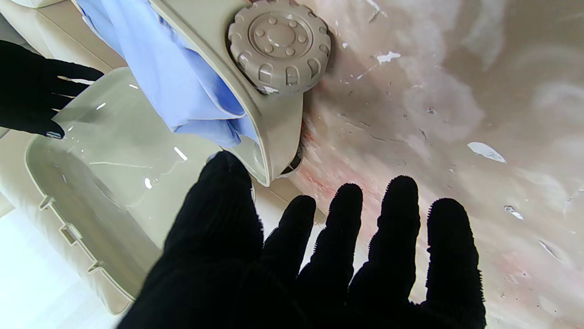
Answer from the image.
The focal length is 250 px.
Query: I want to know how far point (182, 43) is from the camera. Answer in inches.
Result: 5.5
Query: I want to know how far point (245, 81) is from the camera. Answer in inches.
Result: 5.2
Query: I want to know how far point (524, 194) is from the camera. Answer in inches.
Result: 5.0
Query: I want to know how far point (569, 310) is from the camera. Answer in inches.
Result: 6.3
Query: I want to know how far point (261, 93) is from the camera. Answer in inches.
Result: 5.5
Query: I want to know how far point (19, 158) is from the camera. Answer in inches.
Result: 17.8
